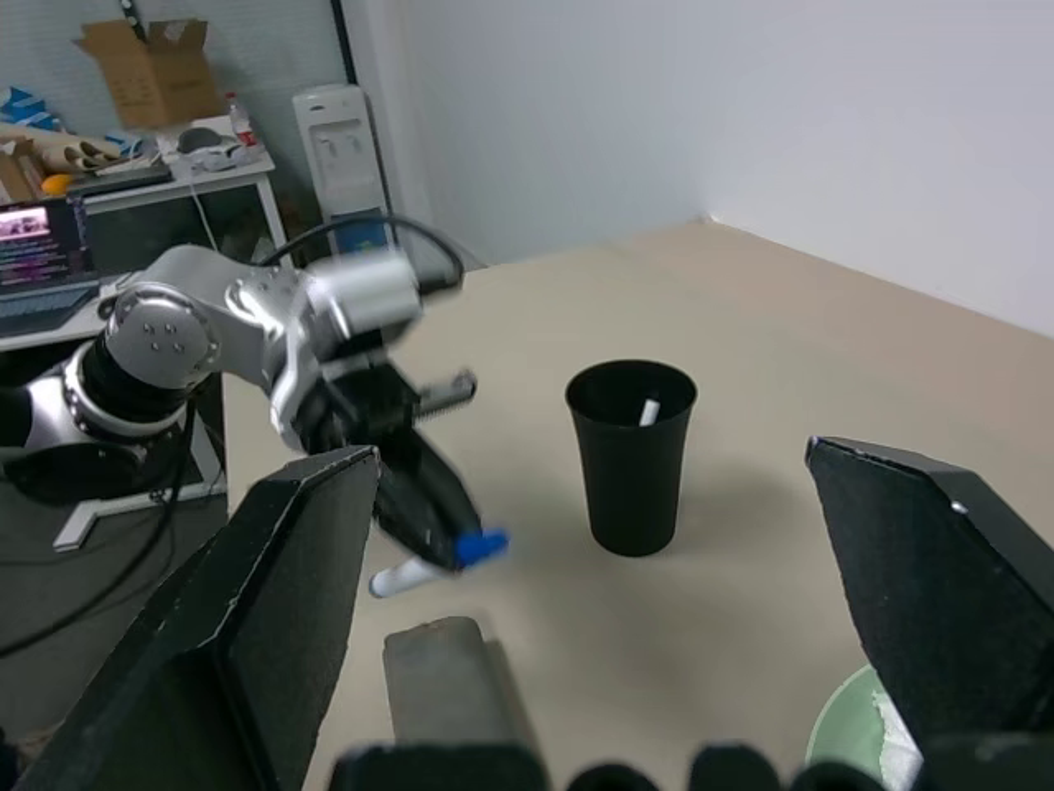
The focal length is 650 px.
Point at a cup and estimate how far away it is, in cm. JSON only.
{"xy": [631, 460], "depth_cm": 38.4}
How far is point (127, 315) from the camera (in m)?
0.338
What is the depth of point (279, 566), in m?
0.067
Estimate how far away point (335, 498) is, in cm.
8.6
